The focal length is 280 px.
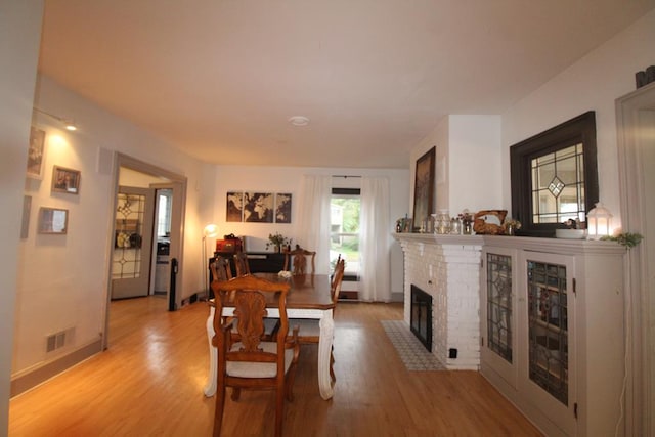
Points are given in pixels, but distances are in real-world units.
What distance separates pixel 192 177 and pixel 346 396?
4.29m

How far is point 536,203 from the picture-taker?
8.42 feet

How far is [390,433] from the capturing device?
6.10 ft

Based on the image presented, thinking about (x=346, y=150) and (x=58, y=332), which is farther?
(x=346, y=150)

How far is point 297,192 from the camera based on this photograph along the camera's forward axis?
223 inches

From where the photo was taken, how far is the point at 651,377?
5.17 feet

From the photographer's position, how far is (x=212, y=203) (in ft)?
18.5

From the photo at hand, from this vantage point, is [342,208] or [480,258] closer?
[480,258]

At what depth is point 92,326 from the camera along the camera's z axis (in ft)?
9.64

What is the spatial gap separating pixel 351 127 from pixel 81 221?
9.87 ft

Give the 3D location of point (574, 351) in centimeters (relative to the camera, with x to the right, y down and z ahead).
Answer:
(146, 79, 168)

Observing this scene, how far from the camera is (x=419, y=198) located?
151 inches

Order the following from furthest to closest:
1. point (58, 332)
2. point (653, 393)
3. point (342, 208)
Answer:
point (342, 208)
point (58, 332)
point (653, 393)

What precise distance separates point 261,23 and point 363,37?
2.11ft

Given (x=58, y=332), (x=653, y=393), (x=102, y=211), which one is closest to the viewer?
(x=653, y=393)

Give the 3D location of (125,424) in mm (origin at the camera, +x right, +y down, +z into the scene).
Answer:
(-1348, 1372, 1896)

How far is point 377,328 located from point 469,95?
3.03m

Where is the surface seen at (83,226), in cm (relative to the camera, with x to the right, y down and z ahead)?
(-242, 8, 282)

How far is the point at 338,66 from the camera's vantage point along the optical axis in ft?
7.06

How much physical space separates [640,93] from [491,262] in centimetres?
152

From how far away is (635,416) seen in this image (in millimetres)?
1594

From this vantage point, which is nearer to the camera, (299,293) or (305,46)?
(305,46)

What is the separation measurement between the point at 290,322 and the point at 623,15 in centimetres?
329
